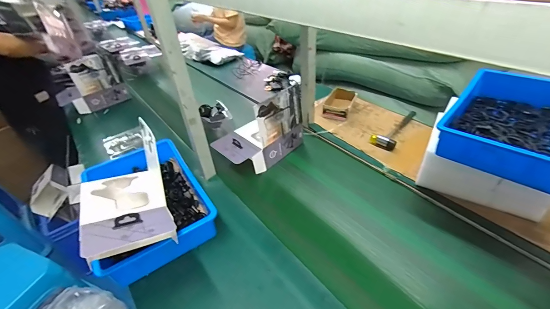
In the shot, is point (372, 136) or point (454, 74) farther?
point (454, 74)

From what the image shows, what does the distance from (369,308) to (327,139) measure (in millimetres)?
558

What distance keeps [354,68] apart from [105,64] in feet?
5.156

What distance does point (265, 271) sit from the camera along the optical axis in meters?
0.620

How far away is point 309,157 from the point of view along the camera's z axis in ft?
3.090

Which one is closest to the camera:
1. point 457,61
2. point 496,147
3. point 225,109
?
point 496,147

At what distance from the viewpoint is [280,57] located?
104.33 inches

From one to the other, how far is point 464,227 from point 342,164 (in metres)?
0.368

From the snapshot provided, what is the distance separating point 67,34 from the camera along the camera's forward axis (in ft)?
4.639

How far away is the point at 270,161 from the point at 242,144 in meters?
0.111

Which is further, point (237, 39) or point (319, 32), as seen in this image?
point (237, 39)

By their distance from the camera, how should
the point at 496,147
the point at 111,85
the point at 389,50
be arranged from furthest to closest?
1. the point at 389,50
2. the point at 111,85
3. the point at 496,147

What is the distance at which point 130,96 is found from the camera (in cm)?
141.3

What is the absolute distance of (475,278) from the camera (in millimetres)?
678

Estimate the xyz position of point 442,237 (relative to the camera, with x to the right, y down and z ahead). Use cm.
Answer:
(44.2, 22.0, 71.7)

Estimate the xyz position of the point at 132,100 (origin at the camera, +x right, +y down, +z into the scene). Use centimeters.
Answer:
(-75.0, -28.5, 142.4)

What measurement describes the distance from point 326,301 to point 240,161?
0.448m

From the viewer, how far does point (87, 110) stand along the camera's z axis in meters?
1.369

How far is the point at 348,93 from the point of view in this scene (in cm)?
118.4

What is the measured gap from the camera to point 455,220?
71.4 cm

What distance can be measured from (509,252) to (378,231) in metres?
0.291

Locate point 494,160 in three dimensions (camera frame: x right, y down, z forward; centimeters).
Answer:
(48.7, 1.3, 60.2)

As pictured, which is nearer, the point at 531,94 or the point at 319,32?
the point at 531,94
